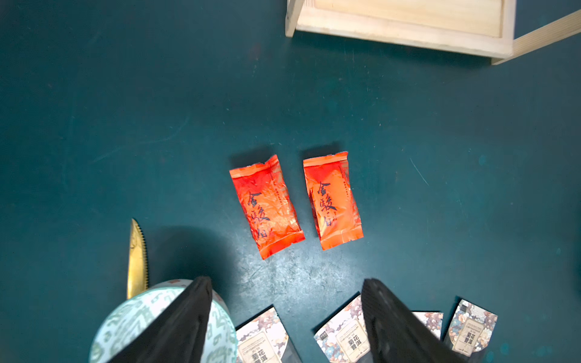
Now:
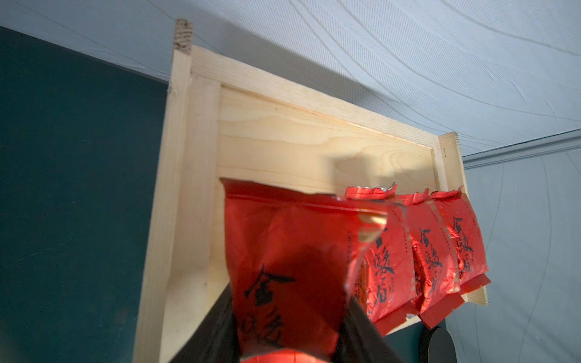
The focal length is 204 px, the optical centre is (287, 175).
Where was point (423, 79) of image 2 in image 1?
out of view
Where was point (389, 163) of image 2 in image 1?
out of view
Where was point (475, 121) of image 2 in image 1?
out of view
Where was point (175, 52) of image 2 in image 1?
out of view
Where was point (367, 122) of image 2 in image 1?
out of view
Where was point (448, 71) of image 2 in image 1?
out of view
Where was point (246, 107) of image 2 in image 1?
out of view
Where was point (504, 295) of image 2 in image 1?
out of view
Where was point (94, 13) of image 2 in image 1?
out of view
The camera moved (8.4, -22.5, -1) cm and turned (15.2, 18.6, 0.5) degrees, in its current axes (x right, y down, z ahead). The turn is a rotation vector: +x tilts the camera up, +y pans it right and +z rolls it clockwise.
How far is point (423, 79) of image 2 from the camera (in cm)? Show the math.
Match in image 1: out of view, so can't triangulate
Depth ≈ 29.9 cm
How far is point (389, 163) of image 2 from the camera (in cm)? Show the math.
Match in image 1: out of view, so can't triangulate
Depth ≈ 19.9 cm
